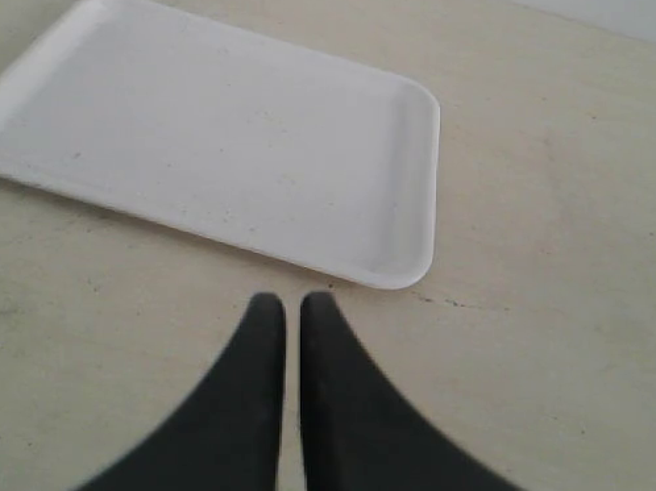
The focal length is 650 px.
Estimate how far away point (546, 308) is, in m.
0.345
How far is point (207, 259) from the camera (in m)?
0.323
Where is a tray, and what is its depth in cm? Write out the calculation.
Position in the image: (150, 111)
Edges: (8, 69), (434, 195)
Span in the image = √((434 - 8)² + (195 - 69)²) = 444 px
Physical span ≈ 26.6 cm
Depth = focal length × physical span / span in the image = 650 × 26.6 / 444 = 38.9 cm
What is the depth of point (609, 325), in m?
0.345
